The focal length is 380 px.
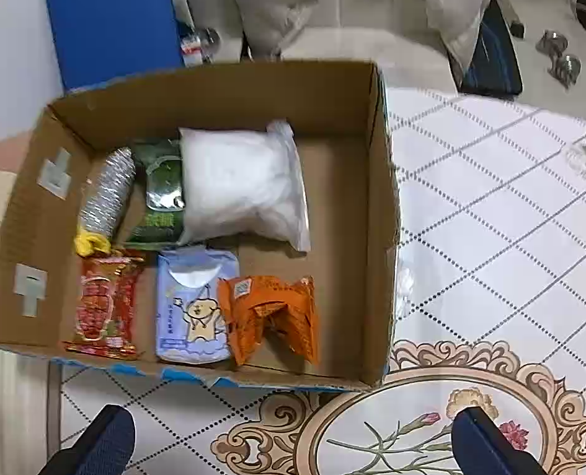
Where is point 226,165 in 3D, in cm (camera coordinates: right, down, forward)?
(-5.5, -6.1, 31.2)

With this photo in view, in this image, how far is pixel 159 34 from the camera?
0.742m

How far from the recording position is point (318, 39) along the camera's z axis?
0.849m

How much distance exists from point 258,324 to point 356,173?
0.591 feet

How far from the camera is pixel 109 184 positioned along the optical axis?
1.137 ft

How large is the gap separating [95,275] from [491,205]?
0.396 m

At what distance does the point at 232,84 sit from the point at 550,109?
1461 millimetres

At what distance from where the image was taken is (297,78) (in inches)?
12.40

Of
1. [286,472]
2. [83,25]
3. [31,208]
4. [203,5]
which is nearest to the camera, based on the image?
[286,472]

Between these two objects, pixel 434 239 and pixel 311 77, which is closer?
pixel 311 77

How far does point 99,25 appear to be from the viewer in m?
0.706

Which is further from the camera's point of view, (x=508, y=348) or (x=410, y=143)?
(x=410, y=143)

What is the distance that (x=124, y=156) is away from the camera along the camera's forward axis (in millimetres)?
365

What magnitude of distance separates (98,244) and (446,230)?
12.98 inches

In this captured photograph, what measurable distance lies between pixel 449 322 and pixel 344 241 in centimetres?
12.2

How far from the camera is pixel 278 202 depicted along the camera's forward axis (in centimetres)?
31.6

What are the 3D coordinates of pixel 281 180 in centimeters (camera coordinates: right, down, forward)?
(-0.9, -4.8, 32.1)

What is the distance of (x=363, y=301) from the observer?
1.069 ft

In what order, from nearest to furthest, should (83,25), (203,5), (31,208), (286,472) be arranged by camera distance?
1. (286,472)
2. (31,208)
3. (83,25)
4. (203,5)

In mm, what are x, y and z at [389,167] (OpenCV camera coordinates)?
(65, -49, 253)

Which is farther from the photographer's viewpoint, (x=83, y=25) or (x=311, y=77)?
(x=83, y=25)

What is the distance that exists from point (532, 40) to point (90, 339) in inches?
78.41

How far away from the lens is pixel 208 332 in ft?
1.003
